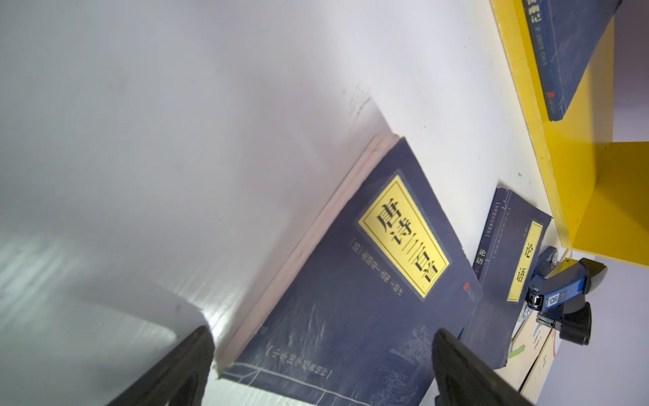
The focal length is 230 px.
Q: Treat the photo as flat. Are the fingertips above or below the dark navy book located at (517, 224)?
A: Below
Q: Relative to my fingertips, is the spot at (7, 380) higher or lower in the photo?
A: Lower
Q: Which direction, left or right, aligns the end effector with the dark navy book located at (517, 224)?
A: Right
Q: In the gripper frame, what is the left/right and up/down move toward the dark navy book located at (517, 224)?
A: 212 millimetres right / 38 millimetres down
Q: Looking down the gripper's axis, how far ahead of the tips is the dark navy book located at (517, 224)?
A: Around 148 millimetres
